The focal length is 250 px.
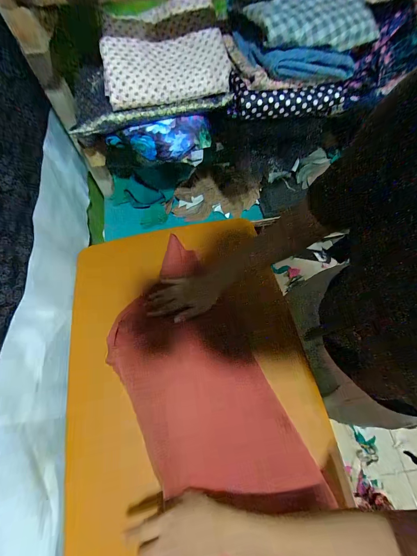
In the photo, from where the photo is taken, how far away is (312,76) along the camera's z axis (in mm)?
489

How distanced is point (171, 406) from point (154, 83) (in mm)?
623

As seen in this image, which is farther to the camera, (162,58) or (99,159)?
(99,159)

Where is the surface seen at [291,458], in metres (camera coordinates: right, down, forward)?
(0.132, 0.285, 0.391)

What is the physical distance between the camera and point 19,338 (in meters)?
0.432

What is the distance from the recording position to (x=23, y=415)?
1.379 feet

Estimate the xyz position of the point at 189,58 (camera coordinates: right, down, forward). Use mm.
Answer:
(-38, -444, 500)

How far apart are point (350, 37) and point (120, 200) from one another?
68.8 cm

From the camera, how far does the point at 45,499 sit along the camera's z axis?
1.329ft

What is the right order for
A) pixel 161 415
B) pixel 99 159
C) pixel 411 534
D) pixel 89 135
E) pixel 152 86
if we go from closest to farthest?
pixel 411 534, pixel 161 415, pixel 152 86, pixel 89 135, pixel 99 159

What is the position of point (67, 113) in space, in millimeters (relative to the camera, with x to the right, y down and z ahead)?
(-348, -406, 610)

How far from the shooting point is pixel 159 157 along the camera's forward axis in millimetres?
563

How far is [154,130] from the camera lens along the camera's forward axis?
0.536m

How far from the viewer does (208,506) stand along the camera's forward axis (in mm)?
324

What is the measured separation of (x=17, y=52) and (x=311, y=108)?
587mm

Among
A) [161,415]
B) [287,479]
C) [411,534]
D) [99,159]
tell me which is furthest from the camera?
[99,159]

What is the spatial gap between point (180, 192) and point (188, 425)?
67.1 centimetres

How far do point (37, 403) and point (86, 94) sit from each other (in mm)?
638

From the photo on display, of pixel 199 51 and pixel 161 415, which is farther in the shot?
pixel 199 51

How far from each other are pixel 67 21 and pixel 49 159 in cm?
27.4

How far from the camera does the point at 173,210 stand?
786mm

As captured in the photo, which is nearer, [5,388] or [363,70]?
[5,388]

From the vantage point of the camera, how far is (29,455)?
16.14 inches
